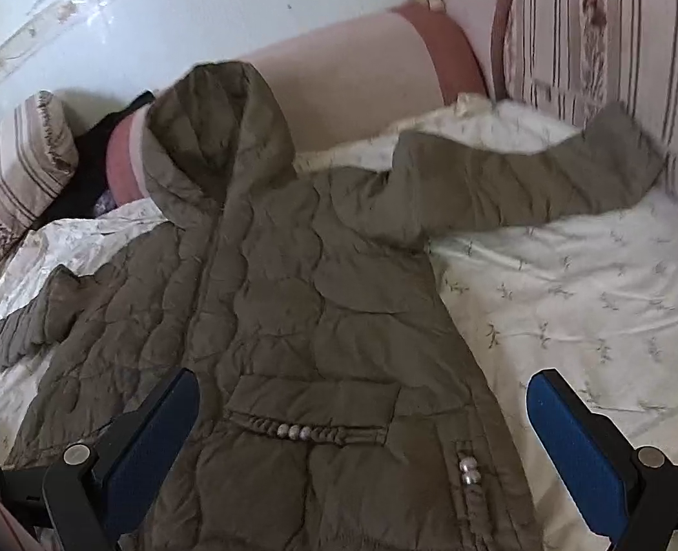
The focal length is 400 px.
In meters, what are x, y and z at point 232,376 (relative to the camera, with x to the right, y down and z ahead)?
(-0.097, 0.092, 0.342)

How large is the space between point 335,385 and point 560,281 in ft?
0.755

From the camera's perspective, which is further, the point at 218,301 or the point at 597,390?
the point at 218,301

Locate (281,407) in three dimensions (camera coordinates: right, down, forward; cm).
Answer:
(-4.6, 10.3, 29.7)

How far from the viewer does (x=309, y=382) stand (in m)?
0.311

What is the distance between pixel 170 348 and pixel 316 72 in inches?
21.68

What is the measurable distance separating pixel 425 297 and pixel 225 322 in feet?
0.687

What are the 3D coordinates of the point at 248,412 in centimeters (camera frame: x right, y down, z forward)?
(-7.4, 11.1, 30.3)

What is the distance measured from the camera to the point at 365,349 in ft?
1.040

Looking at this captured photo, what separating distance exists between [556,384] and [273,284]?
361mm

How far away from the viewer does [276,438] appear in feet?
0.911

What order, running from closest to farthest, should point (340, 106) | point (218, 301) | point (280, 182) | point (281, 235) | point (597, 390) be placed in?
point (597, 390) < point (218, 301) < point (281, 235) < point (280, 182) < point (340, 106)

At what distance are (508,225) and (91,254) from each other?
74.8cm

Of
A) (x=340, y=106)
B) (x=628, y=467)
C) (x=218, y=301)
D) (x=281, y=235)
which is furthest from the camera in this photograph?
(x=340, y=106)

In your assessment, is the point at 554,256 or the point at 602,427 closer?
the point at 602,427

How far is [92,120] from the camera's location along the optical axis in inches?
35.03

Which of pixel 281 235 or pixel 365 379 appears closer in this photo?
pixel 365 379

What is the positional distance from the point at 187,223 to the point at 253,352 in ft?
1.084

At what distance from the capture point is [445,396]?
0.864 feet

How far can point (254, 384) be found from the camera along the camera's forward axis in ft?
1.067

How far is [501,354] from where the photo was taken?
304 mm

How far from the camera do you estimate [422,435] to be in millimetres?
245

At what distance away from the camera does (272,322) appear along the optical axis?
38.1cm
